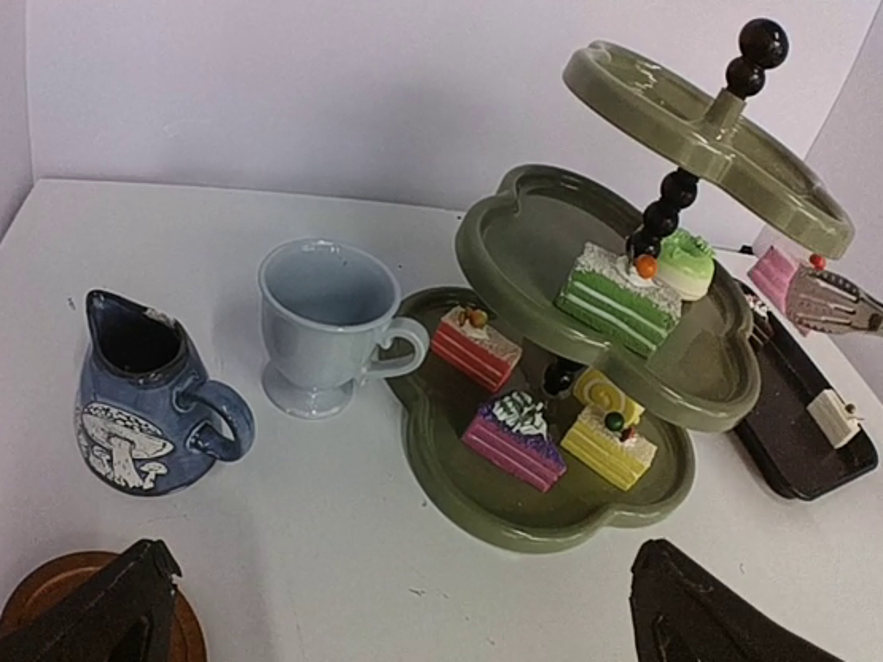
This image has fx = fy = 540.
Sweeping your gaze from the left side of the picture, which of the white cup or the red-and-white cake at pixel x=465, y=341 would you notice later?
The red-and-white cake.
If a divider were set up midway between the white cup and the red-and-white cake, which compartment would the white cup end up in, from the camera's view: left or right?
Left.
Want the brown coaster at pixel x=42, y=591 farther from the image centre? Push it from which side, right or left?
Right.
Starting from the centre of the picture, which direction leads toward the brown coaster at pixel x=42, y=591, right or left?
Left.
